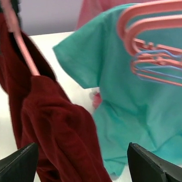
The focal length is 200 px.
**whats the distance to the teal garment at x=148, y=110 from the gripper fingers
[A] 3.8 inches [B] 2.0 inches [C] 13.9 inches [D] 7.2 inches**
C

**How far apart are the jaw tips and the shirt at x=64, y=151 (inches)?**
0.6 inches.

